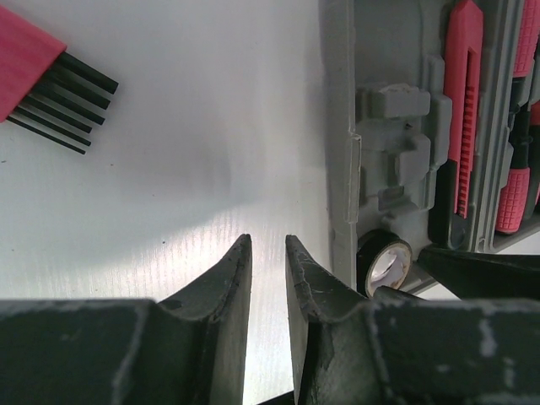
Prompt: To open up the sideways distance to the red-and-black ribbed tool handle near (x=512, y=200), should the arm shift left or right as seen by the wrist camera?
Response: left

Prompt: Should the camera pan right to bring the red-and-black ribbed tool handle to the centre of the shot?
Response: yes

